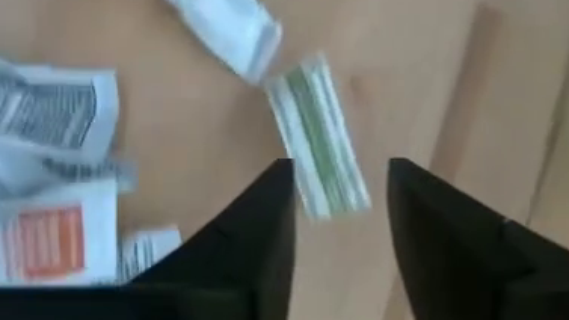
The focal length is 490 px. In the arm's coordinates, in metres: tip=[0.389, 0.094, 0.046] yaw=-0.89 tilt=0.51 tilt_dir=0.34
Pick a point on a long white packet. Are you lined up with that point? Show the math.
Long white packet: at (38, 240)
Going straight down, the gripper lands at: (309, 176)
Gap right in the picture: about -0.076 m
Gap up in the picture: about -0.017 m
Picture right, in the arm's axes = (cos(yaw), sin(yaw)) = (cos(-0.89), sin(-0.89)) = (0.629, -0.777)
Picture up, in the arm's axes = (-sin(yaw), cos(yaw)) = (0.777, 0.629)
Move = gap right * picture right + gap up * picture up = -0.076 * (0.629, -0.777) + (-0.017) * (0.777, 0.629) = (-0.061, 0.048) m
Target = tip + move = (0.389, 0.094) + (-0.061, 0.048) = (0.328, 0.142) m
Length of the move = sqrt((-0.061)^2 + 0.048^2) = 0.078 m
Lined up (within 0.02 m)? 0.078 >= 0.02, so no
